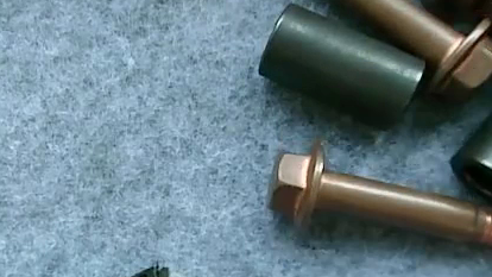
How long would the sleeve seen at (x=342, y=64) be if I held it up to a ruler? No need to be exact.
2 inches.
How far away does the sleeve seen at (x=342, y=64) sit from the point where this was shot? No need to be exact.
6 inches.
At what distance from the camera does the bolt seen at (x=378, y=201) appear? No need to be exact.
6 inches.
